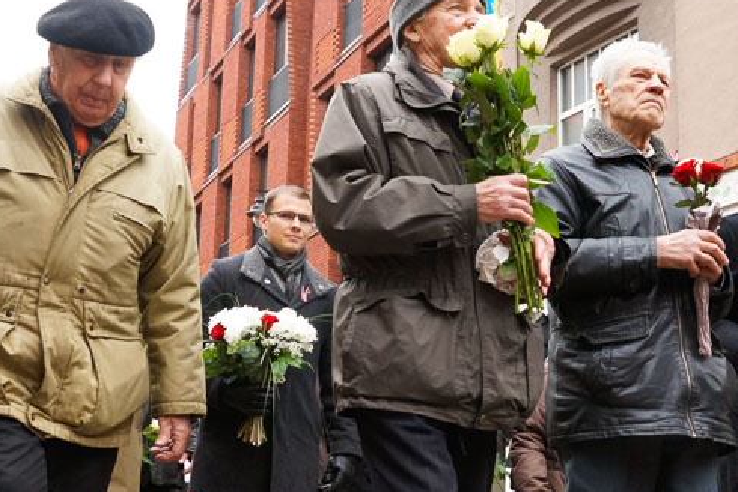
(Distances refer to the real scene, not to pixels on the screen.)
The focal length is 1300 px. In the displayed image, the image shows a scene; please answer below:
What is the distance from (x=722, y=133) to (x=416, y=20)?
1155 centimetres

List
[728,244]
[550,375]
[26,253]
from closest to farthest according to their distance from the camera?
[26,253]
[550,375]
[728,244]

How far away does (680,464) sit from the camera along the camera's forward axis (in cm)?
411

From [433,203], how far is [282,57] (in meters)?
29.0

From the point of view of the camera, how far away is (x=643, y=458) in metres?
4.03

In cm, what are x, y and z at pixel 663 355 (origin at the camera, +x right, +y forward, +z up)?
(90, 403, -34)

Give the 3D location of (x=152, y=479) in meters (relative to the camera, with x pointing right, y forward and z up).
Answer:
(-1.30, 7.72, -1.40)

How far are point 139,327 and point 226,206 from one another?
3076 centimetres

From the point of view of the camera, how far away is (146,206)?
12.6 ft

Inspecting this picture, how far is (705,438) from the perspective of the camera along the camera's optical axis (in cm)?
397

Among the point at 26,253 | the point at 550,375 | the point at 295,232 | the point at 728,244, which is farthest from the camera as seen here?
the point at 295,232

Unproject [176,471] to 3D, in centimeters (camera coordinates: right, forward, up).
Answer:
(-118, 788, -138)

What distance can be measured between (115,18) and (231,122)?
30687 millimetres

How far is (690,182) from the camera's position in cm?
433

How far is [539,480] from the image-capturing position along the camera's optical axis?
22.2 feet

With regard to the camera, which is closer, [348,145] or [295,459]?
[348,145]

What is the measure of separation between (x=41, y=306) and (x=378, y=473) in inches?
40.9

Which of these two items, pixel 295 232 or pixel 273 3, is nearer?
pixel 295 232

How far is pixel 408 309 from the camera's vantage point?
144 inches

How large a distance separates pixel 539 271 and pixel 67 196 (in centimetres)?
137

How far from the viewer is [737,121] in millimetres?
14878

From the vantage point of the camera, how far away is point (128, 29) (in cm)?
369

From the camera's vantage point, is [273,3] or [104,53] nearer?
[104,53]
